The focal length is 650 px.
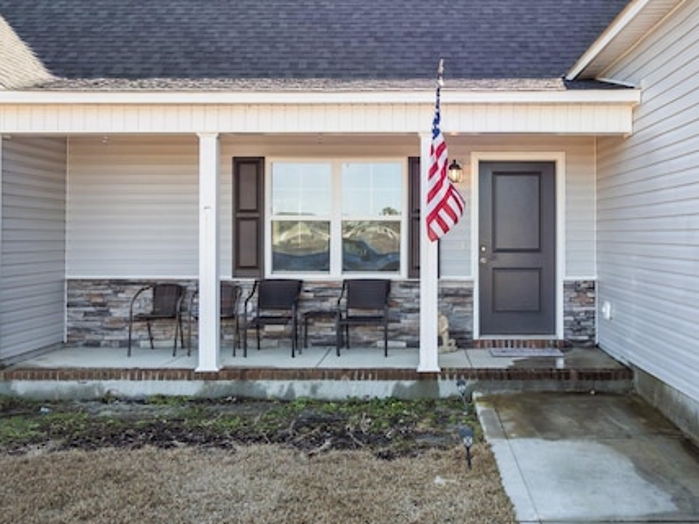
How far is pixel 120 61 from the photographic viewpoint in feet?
23.6

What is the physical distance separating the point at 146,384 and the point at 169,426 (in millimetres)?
1045

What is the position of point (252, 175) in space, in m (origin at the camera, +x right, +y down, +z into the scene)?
(-1.08, -0.99, 7.51)

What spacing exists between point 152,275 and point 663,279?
5392 mm

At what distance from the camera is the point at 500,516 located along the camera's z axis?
11.1ft

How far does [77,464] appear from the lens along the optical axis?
4.54 metres

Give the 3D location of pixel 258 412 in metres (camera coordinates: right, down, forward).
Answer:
(-0.77, 1.30, 5.83)

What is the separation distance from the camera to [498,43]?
7.14 m

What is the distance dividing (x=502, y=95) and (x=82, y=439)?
443 centimetres

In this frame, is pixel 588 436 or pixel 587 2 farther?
pixel 587 2

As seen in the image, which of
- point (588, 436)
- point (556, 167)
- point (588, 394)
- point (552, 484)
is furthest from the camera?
point (556, 167)

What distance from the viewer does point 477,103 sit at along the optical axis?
5826 mm

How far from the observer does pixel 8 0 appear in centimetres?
850

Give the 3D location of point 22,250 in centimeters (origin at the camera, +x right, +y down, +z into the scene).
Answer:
(-325, -13, 690)

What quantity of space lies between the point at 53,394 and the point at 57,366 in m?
0.27

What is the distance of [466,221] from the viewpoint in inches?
283

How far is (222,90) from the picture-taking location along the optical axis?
19.6ft

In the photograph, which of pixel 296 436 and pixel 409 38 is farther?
pixel 409 38

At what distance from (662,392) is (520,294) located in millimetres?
2273

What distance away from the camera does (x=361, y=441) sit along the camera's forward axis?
16.1 feet

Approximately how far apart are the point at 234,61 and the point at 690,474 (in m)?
5.80

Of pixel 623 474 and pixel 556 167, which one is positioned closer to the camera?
pixel 623 474

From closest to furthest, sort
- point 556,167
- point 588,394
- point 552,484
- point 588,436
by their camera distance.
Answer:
point 552,484, point 588,436, point 588,394, point 556,167
